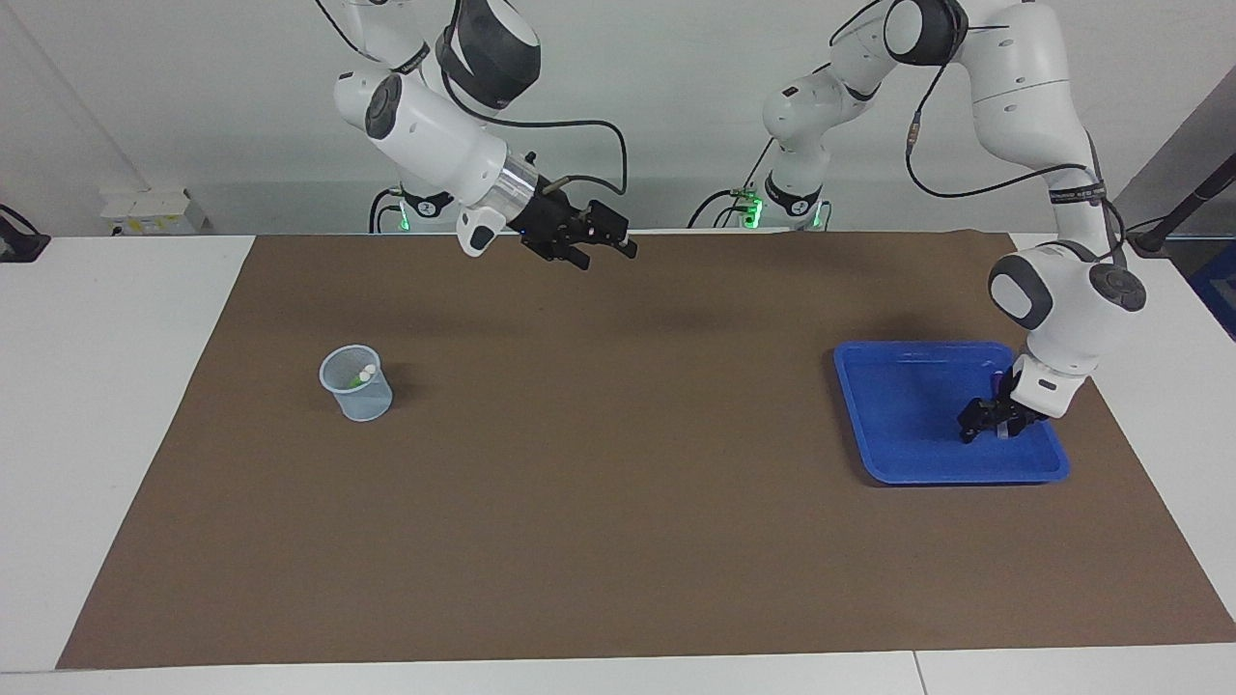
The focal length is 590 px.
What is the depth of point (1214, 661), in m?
0.799
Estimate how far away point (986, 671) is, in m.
0.781
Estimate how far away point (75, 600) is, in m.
0.808
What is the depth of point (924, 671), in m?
0.776
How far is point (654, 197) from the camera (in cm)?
198.6
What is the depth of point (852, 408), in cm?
97.9
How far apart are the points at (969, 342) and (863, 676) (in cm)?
61.2
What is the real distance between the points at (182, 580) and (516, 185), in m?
0.728
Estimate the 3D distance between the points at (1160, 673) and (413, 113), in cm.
115.3
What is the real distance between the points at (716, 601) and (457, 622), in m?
0.356
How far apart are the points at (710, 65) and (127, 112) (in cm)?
161.7
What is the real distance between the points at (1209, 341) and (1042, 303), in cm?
66.0
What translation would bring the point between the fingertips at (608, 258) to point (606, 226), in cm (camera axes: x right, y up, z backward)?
-0.1, 2.4, 10.0
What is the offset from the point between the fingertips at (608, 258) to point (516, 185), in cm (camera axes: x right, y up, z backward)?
-10.1, 5.7, 16.1
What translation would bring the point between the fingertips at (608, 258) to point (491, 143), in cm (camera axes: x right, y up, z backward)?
-12.5, 9.8, 18.0
